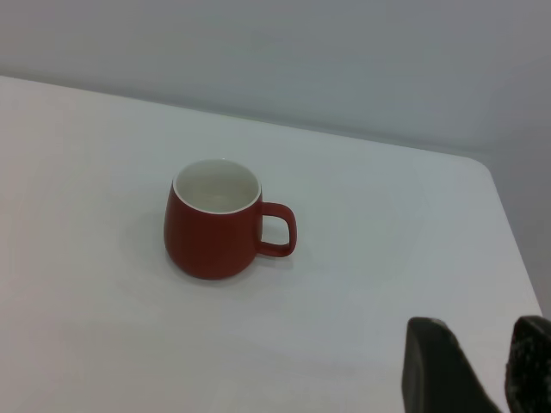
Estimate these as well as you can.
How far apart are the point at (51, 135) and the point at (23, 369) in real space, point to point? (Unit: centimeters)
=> My estimate is 29.7 cm.
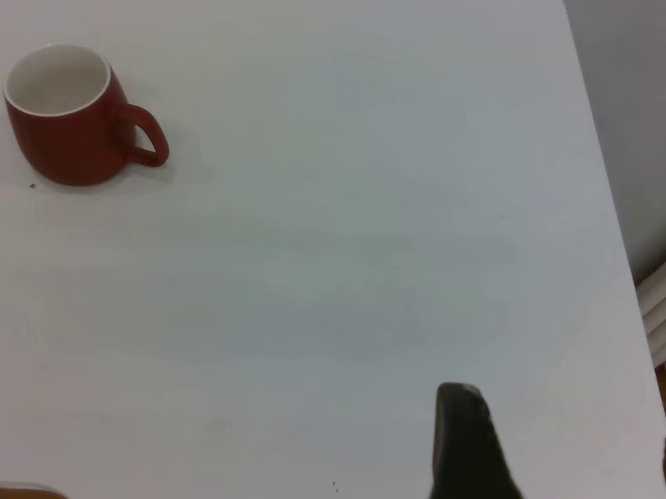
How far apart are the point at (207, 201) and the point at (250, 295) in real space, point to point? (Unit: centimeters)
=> My estimate is 9.9 cm.
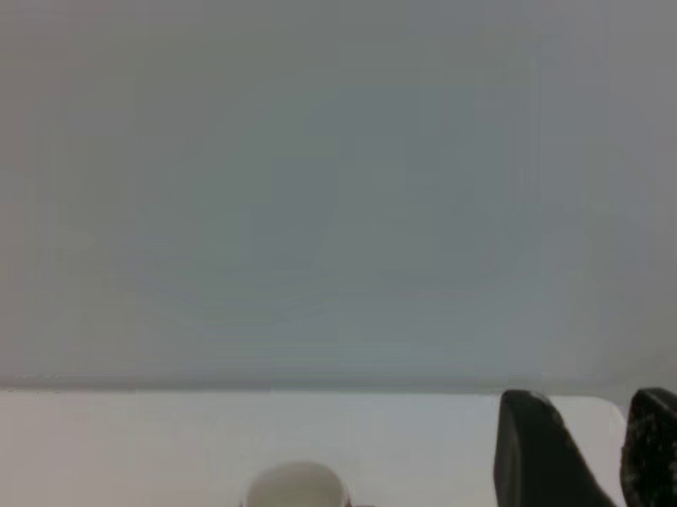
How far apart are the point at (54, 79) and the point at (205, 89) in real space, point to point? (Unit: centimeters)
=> My estimate is 13.8 cm.
